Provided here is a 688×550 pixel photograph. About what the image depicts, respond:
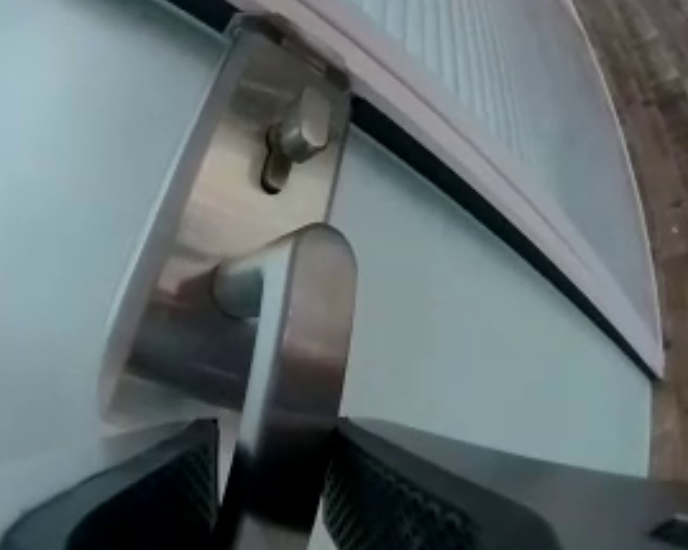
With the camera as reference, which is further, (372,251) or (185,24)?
(372,251)

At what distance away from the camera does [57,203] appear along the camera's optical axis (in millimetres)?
113

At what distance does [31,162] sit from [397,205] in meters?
0.198

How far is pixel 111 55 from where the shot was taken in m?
0.130

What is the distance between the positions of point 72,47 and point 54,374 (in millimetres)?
133

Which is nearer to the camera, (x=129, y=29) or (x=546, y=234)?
(x=129, y=29)

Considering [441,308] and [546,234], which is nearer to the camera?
[441,308]

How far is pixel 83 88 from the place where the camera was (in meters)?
0.121

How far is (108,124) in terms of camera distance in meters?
0.128

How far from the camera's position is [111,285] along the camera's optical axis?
124 millimetres

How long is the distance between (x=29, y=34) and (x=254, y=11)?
0.350ft

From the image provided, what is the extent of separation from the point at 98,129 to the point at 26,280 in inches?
2.58

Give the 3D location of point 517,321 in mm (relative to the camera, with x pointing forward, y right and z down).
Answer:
(334, 151, 41)

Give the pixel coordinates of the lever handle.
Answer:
(292, 349)

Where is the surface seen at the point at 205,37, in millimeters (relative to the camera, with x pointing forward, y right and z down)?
(164, -66, -121)

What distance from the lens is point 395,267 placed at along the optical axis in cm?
23.3

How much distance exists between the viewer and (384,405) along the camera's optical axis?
8.62 inches

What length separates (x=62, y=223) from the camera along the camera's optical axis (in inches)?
4.47
